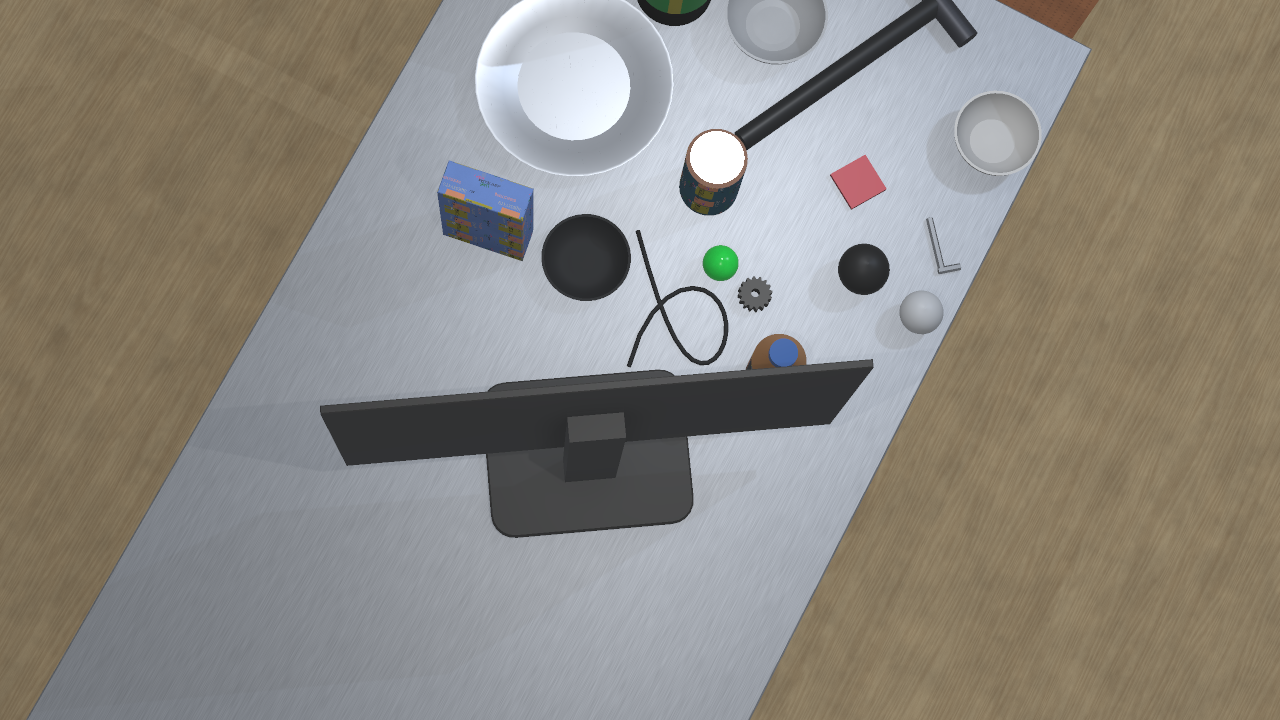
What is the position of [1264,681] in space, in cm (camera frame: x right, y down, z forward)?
(87.2, 44.9, 322.3)

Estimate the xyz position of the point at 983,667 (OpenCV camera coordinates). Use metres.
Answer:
(0.477, 0.427, 3.208)

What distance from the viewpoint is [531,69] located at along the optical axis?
259.1 cm

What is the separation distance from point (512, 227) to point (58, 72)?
3.829 feet

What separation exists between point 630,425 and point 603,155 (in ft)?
1.235

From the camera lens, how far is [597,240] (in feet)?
8.384

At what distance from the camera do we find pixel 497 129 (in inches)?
100.68

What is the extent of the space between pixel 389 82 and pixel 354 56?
0.064 m

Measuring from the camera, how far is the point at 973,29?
2.606 metres

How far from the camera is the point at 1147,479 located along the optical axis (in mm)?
3271

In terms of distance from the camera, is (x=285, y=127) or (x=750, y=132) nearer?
(x=750, y=132)

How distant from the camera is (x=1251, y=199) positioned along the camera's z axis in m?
3.360

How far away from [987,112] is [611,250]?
454mm

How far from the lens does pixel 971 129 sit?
260.1cm

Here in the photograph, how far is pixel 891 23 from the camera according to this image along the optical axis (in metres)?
2.605

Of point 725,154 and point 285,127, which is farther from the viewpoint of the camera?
point 285,127

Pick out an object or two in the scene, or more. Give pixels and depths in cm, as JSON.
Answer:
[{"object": "bowl", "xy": [997, 133], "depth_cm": 260.3}]
